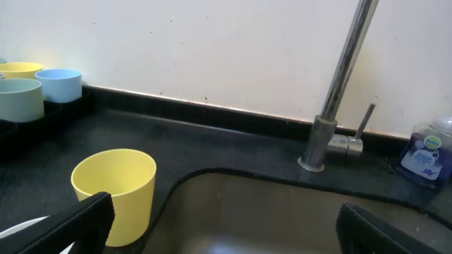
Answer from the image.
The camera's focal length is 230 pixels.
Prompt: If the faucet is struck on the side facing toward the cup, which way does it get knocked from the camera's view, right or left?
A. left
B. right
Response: B. right

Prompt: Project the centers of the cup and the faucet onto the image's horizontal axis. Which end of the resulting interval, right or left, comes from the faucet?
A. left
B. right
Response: B. right

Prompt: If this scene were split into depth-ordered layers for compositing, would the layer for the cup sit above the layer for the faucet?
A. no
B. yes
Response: B. yes

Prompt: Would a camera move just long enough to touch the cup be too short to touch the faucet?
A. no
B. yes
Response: B. yes

